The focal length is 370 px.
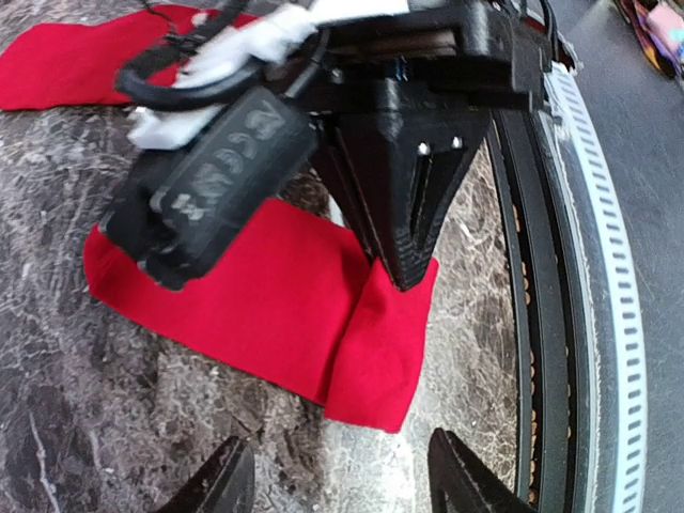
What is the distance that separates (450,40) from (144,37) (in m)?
0.20

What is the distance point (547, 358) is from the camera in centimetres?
17.8

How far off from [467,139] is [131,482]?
198 millimetres

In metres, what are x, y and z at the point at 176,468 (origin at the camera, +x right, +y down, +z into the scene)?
(-0.067, 0.090, 0.129)

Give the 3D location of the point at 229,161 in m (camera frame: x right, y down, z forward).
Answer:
(-0.021, -0.020, 0.071)

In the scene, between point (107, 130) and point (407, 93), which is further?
point (107, 130)

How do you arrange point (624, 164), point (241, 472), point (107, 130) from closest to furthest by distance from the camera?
point (241, 472)
point (107, 130)
point (624, 164)

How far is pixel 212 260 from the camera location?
7.5 centimetres

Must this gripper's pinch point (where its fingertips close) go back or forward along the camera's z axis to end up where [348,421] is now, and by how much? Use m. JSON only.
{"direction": "forward", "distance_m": 0.039}

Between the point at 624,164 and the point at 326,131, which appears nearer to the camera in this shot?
the point at 326,131

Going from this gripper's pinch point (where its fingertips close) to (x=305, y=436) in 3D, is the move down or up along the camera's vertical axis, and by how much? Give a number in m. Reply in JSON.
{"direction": "down", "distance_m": 0.025}

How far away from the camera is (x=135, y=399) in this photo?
0.14 metres

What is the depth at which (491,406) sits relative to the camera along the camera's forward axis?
16.4 cm

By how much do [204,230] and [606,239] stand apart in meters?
0.26

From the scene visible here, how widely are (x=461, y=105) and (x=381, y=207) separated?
0.05 m

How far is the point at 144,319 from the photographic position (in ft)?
0.47

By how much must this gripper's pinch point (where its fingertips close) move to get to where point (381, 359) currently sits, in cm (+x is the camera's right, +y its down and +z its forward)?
(1.6, -1.3, 4.7)

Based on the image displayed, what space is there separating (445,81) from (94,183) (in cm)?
16.9

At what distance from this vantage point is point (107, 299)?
0.465 ft

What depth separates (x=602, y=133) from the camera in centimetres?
25.1

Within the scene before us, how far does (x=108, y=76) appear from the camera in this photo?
0.17 meters

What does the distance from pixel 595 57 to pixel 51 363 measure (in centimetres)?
54.4

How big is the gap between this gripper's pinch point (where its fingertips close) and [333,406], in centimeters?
4.3

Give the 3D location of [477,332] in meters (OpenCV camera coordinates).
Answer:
(0.073, 0.038, 0.174)

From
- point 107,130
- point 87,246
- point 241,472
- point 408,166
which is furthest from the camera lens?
point 107,130

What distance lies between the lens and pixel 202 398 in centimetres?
14.2

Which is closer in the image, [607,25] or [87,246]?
[87,246]
